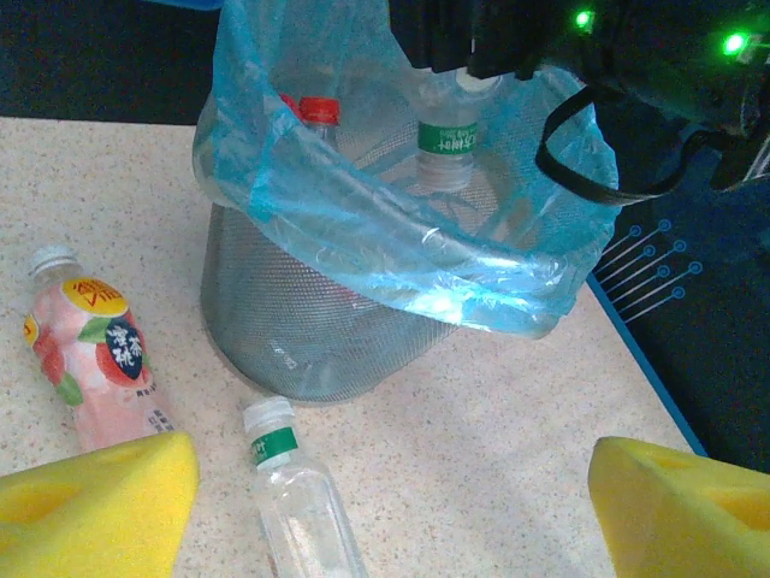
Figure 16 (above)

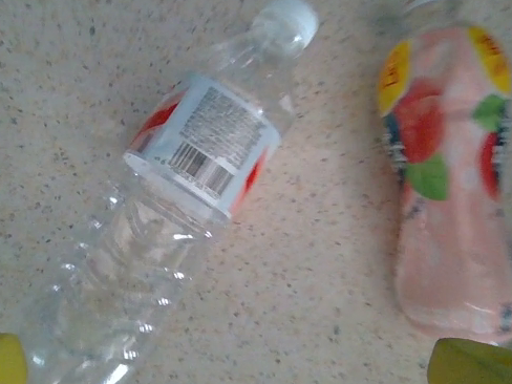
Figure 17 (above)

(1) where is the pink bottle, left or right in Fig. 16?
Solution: left
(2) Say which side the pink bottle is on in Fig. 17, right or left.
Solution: right
